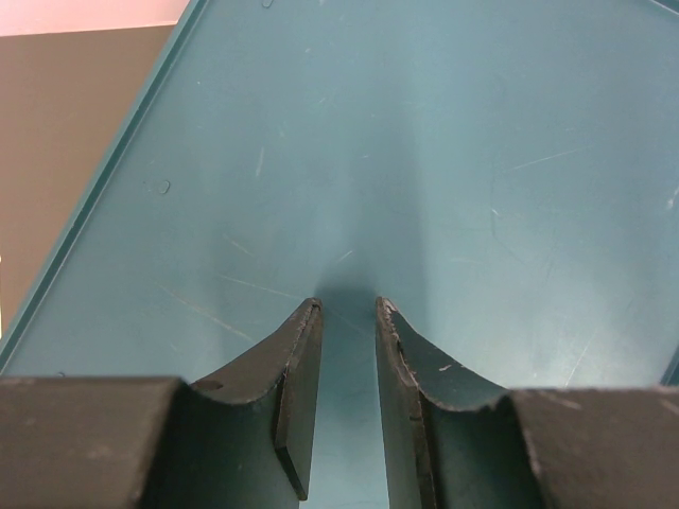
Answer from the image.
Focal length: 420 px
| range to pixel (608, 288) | 6 in |
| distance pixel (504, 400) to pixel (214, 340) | 5 in |
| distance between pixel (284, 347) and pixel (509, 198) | 4 in |
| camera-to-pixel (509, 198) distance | 6 in |
